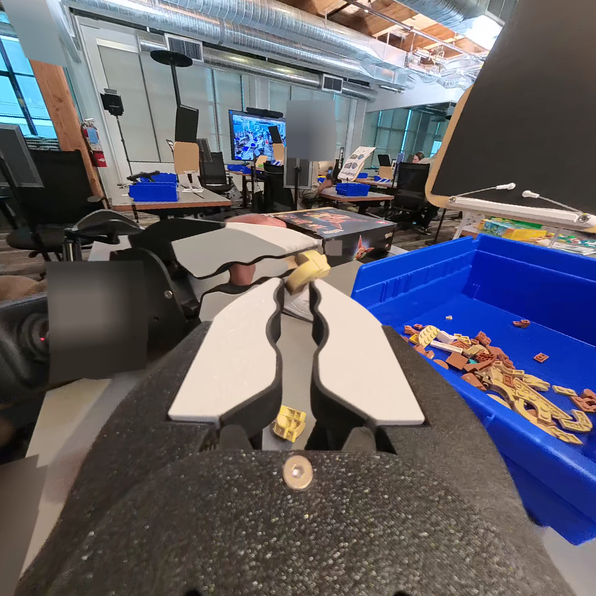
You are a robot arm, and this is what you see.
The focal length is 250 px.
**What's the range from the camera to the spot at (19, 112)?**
About 464.0 centimetres.

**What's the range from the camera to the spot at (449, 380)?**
About 19.1 centimetres.

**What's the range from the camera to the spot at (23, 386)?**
About 11.0 centimetres.

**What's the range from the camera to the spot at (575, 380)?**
About 26.4 centimetres.

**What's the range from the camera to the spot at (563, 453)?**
About 14.6 centimetres.

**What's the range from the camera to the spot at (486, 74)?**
About 46.7 centimetres.

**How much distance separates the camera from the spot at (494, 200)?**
About 46.0 centimetres.

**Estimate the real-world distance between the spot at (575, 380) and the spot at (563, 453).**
About 18.1 centimetres.

